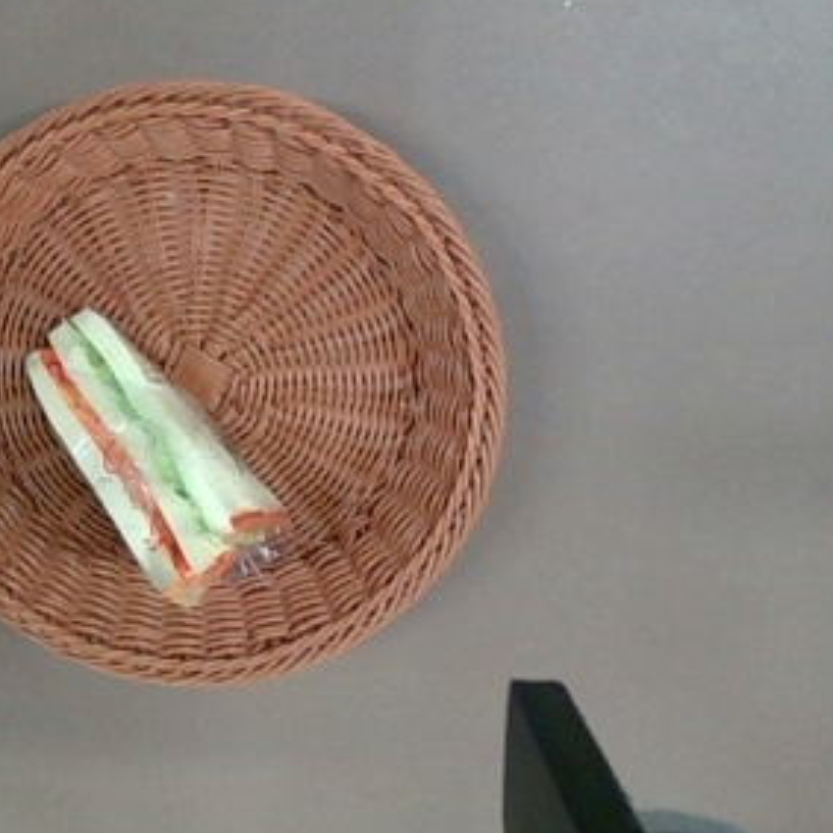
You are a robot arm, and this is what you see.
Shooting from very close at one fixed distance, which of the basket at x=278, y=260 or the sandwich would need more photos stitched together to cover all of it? The basket
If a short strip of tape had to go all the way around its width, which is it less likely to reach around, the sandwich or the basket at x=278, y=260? The basket
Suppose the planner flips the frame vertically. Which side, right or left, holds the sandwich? Left
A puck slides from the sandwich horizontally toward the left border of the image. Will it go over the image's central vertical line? No
